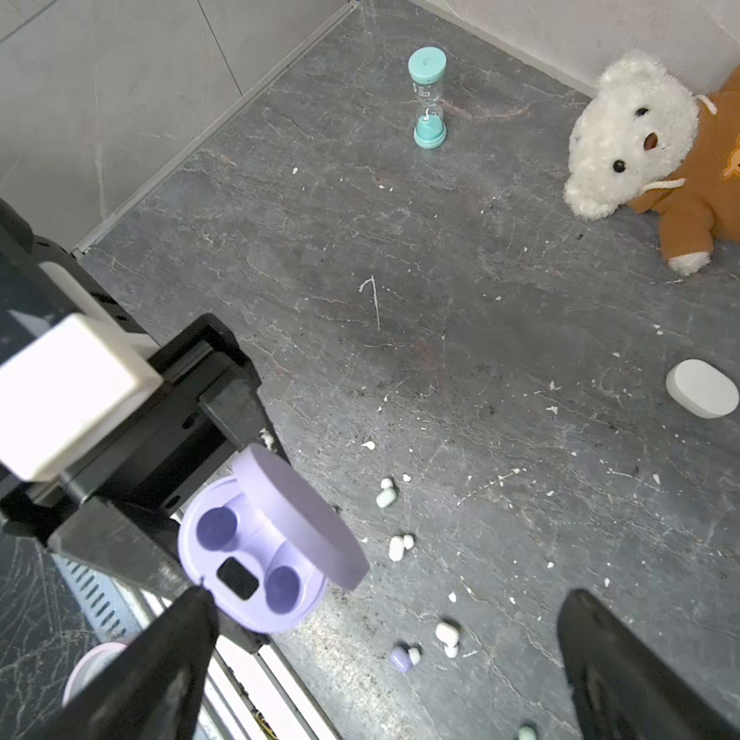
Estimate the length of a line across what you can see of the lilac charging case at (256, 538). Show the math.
Actual size ≈ 5.6 cm
Edge pixels: (205, 487), (319, 599)
Apparent size = sqrt((319 - 205)^2 + (599 - 487)^2) = 160 px
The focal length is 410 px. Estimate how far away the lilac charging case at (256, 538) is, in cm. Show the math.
Distance = focal length * actual size / apparent size = 410 * 5.6 / 160 = 14.3 cm
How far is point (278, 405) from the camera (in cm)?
48.0
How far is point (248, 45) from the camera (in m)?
0.662
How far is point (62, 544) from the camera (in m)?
0.139
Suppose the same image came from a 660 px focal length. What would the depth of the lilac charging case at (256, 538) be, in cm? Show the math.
Distance = focal length * actual size / apparent size = 660 * 5.6 / 160 = 23.1 cm
